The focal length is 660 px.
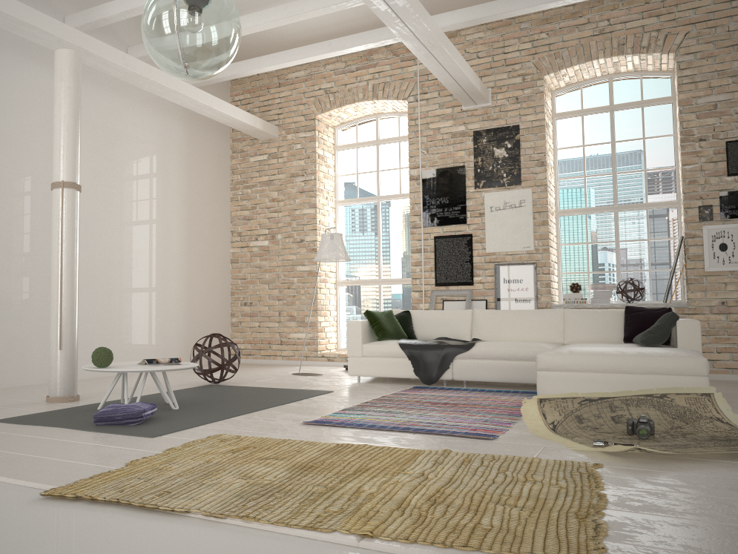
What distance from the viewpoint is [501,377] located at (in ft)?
21.7

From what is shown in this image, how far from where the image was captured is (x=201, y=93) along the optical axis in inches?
327

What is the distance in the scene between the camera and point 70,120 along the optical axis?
18.1ft

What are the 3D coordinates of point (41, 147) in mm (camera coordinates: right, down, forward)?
(-3650, -1454, 6969)

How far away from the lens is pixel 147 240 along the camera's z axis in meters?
8.57

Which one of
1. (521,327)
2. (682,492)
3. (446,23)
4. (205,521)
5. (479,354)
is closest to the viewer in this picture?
(205,521)

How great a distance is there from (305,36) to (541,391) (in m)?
6.43

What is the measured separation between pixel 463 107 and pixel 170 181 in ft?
13.6

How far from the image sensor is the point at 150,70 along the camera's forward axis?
24.3ft

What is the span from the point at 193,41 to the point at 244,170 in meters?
7.45

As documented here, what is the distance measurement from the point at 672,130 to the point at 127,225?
6.96 m

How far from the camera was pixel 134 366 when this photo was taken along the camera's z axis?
193 inches

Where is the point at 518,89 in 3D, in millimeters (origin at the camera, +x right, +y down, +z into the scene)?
(1890, -2412, 8819)

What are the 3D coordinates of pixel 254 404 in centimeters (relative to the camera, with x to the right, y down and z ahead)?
(-93, 104, 531)

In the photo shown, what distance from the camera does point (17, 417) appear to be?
14.8ft

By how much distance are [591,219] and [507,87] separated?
2.04 meters

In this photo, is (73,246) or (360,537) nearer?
(360,537)

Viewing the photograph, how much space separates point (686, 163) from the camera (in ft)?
26.5

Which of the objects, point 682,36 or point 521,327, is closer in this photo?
point 521,327

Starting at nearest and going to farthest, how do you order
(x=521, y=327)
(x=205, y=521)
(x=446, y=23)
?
(x=205, y=521) < (x=521, y=327) < (x=446, y=23)

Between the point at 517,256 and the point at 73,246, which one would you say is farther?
the point at 517,256

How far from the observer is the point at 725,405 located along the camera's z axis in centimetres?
463

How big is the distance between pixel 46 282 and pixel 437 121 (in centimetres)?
549
